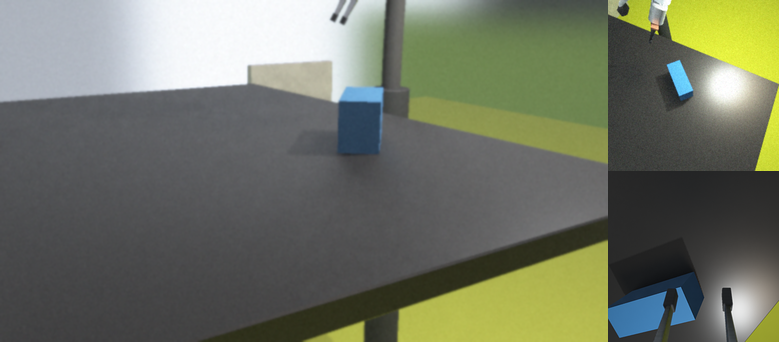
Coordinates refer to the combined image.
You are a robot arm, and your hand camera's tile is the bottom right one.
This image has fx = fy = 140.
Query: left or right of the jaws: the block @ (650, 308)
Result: left
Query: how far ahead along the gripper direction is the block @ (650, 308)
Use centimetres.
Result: 6.8 centimetres
